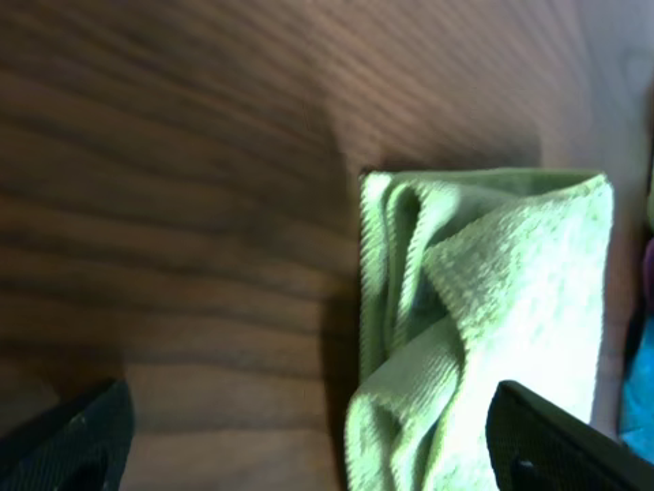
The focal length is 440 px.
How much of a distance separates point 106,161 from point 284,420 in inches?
3.44

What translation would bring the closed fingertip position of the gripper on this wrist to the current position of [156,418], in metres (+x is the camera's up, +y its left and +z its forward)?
(-0.007, 0.035, 0.008)

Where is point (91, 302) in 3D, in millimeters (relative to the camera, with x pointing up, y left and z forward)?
(-12, 50, 91)

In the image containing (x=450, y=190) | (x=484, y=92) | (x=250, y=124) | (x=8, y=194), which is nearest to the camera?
(x=8, y=194)

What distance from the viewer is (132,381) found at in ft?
0.323

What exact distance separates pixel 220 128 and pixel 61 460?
7.7cm

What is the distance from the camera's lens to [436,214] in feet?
0.465

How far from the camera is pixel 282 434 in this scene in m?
0.131

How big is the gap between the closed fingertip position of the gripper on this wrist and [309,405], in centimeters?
4.7

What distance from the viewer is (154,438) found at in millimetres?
103

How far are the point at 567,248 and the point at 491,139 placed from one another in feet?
0.211

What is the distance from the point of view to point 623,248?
1.245 feet

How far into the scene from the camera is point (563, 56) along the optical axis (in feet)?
0.850

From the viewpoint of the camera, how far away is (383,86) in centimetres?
15.1

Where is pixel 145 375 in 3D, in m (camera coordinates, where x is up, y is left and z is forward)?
(-0.030, 0.042, 0.101)

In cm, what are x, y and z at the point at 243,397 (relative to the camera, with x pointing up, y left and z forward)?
(-4.2, 2.3, 12.0)

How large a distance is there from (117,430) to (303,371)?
59mm

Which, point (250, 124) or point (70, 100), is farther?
point (250, 124)

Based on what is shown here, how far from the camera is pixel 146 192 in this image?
98mm

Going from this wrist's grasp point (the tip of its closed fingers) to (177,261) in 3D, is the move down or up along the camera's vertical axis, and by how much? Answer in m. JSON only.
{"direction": "up", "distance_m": 0.030}

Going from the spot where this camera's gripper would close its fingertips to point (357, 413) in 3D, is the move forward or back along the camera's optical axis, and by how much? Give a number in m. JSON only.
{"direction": "forward", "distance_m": 0.032}

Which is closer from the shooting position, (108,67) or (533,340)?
(108,67)

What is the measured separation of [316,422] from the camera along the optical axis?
14.1 cm

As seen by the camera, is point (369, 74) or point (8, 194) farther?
point (369, 74)

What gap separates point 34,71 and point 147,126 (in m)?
0.023

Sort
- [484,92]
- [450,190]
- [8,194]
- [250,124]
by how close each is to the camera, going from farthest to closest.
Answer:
1. [484,92]
2. [450,190]
3. [250,124]
4. [8,194]

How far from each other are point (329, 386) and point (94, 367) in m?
0.075
